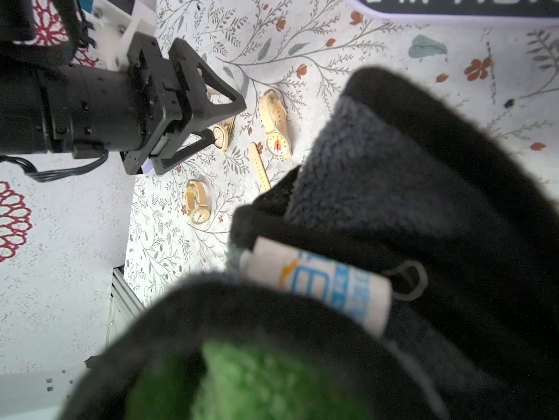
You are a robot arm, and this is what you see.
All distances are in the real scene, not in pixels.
Point (48, 246) lies at a distance from point (18, 278) of about 7.9 cm.
distance from point (465, 91) to point (83, 251) is roughly 80.0 cm
Point (268, 75) lies at roughly 31.5 cm from the camera.
Relative to the camera, point (102, 172) sits at a depth of 59.1 cm.
In terms of distance to the camera, between point (18, 278) and point (386, 18) the larger belongs to point (18, 278).
The vector from point (102, 172) to point (386, 18) has a length of 66.8 cm.
For point (48, 246) versus point (465, 91), closer to the camera is point (465, 91).
